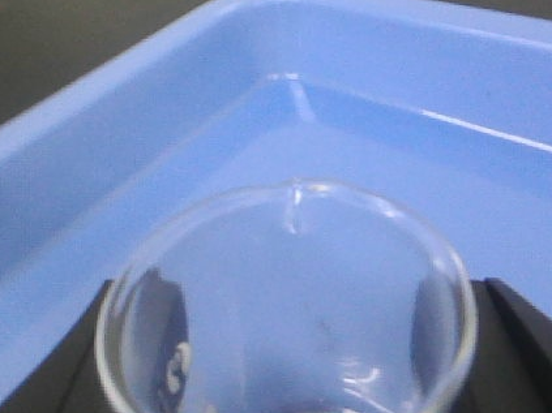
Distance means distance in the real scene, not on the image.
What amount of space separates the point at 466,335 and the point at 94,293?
12.3 cm

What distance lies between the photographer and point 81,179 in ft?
0.64

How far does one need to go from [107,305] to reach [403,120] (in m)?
0.14

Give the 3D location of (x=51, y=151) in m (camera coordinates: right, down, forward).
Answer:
(-0.064, -0.016, 0.188)

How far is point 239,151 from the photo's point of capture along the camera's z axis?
216 millimetres

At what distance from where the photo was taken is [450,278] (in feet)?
0.32

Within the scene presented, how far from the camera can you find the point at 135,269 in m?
0.10

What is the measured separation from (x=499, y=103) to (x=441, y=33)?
2.7 cm

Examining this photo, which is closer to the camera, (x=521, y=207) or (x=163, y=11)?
(x=521, y=207)

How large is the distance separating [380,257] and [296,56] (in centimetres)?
13.7

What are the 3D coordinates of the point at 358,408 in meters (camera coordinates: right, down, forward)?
(0.017, 0.041, 0.135)

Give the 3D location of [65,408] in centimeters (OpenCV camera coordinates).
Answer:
(-2.6, 2.5, 8.4)

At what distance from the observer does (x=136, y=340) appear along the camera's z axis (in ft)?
0.31

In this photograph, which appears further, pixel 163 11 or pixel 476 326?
pixel 163 11

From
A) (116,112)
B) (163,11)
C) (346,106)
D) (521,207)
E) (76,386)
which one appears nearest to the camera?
(76,386)

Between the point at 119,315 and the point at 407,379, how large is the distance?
0.172 feet

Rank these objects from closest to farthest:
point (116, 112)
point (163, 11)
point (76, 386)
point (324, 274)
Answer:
1. point (76, 386)
2. point (324, 274)
3. point (116, 112)
4. point (163, 11)

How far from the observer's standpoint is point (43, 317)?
177 mm

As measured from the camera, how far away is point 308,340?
12.7 cm

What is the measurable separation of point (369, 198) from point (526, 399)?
0.04 metres

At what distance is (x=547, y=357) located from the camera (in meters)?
0.09

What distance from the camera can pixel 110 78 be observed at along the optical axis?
0.20 metres

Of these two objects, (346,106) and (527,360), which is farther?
(346,106)
